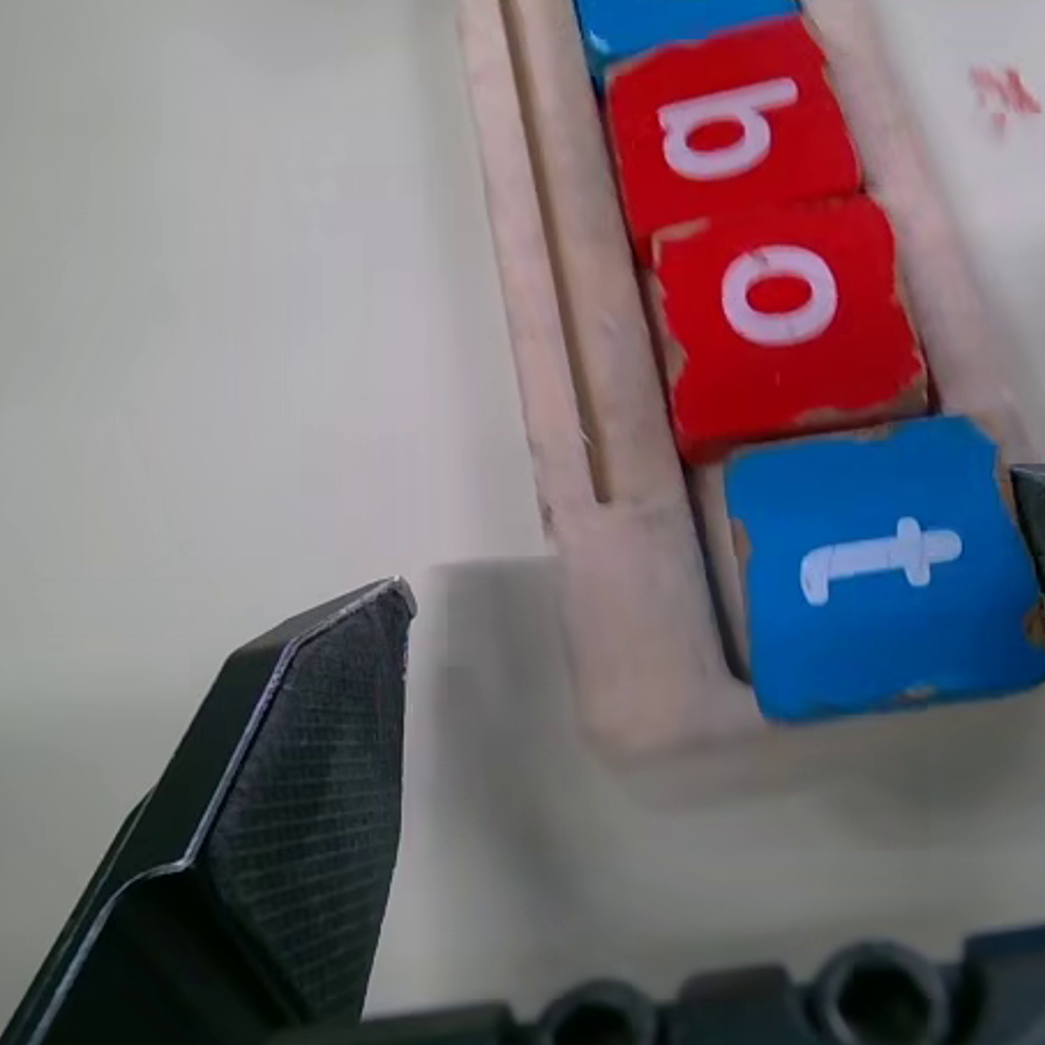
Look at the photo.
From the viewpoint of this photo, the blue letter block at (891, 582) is 0.092m away.
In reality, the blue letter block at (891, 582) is 0.029m wide.
